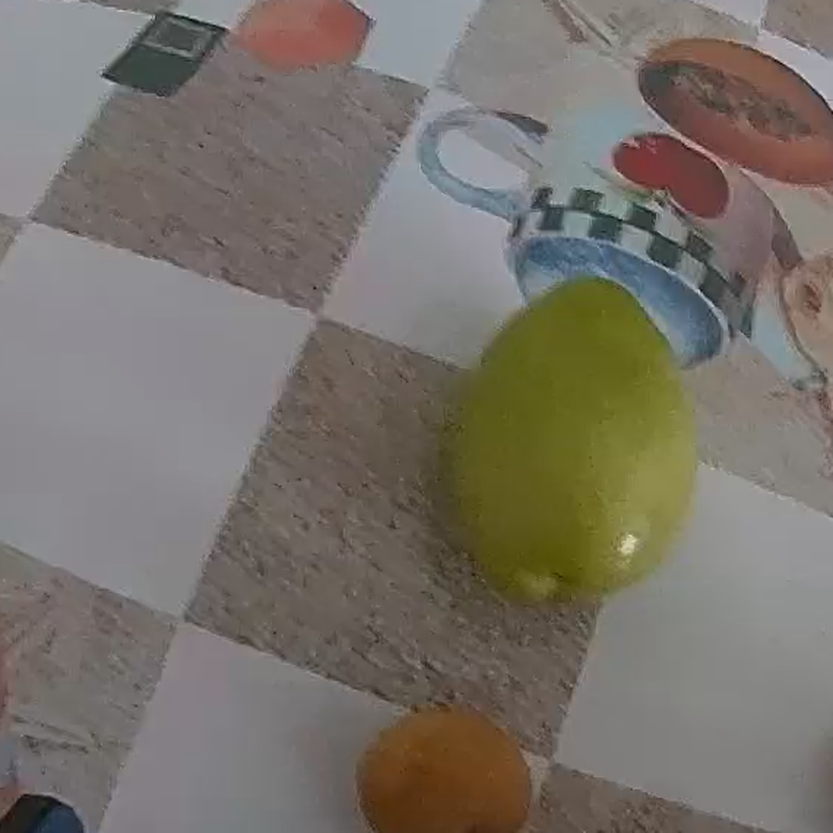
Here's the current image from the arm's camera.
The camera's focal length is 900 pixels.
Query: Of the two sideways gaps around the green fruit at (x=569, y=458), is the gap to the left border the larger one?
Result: yes
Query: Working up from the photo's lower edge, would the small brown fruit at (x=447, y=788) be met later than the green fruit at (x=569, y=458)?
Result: no
